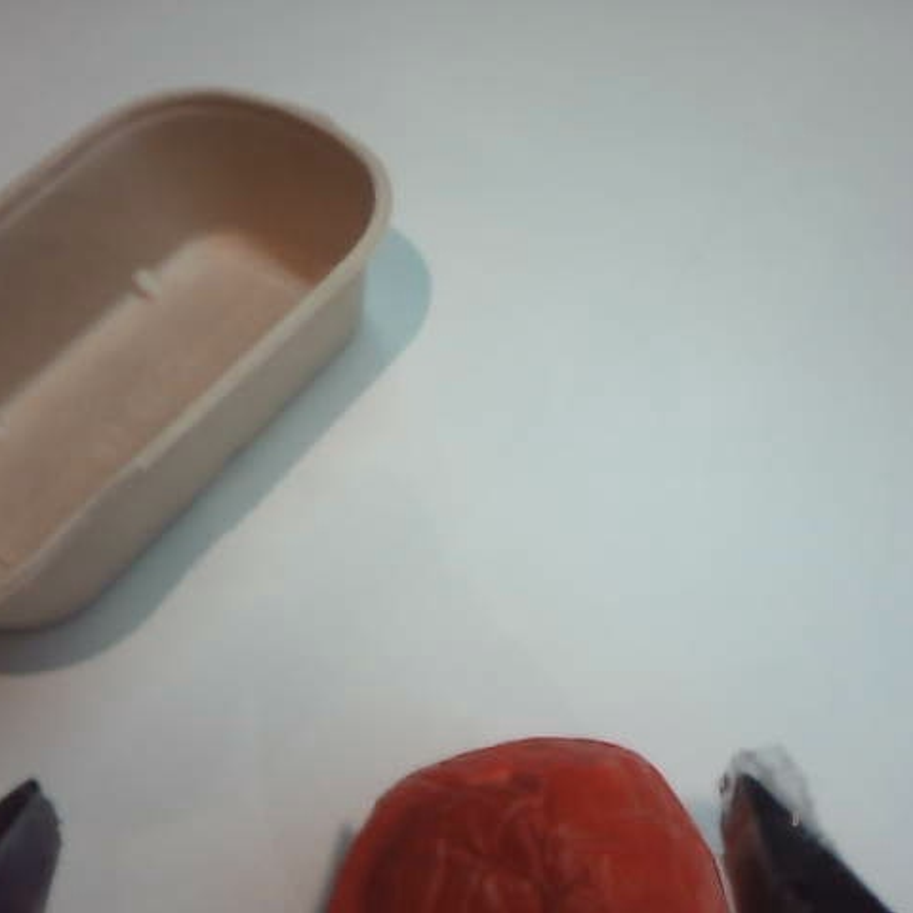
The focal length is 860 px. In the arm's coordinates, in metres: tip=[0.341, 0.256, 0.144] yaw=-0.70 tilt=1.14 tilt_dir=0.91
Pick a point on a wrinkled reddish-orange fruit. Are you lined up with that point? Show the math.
Wrinkled reddish-orange fruit: pixel (546, 824)
Spot straight below the gripper: (445, 865)
Gap right in the picture: about 0.015 m
Gap up in the picture: about 0.006 m
Picture right, in the arm's axes = (cos(yaw), sin(yaw)) = (cos(-0.70), sin(-0.70)) = (0.765, -0.644)
Picture up, in the arm's axes = (-sin(yaw), cos(yaw)) = (0.644, 0.765)
Move = gap right * picture right + gap up * picture up = 0.015 * (0.765, -0.644) + 0.006 * (0.644, 0.765) = (0.015, -0.005) m
New position = tip + move = (0.341, 0.256) + (0.015, -0.005) = (0.356, 0.251) m
Length of the move = sqrt(0.015^2 + (-0.005)^2) = 0.016 m
Lined up (within 0.02 m)? 0.016 < 0.02, so yes
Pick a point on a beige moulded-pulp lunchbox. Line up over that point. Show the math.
Beige moulded-pulp lunchbox: pixel (75, 361)
Spot straight below the gripper: (445, 865)
Gap right in the picture: about -0.141 m
Gap up in the picture: about 0.163 m
Picture right, in the arm's axes = (cos(yaw), sin(yaw)) = (cos(-0.70), sin(-0.70)) = (0.765, -0.644)
Picture up, in the arm's axes = (-sin(yaw), cos(yaw)) = (0.644, 0.765)
Move = gap right * picture right + gap up * picture up = -0.141 * (0.765, -0.644) + 0.163 * (0.644, 0.765) = (-0.003, 0.215) m
New position = tip + move = (0.341, 0.256) + (-0.003, 0.215) = (0.338, 0.471) m
Length of the move = sqrt((-0.003)^2 + 0.215^2) = 0.215 m
Already lined up (within 0.02 m)? 0.215 >= 0.02, so no
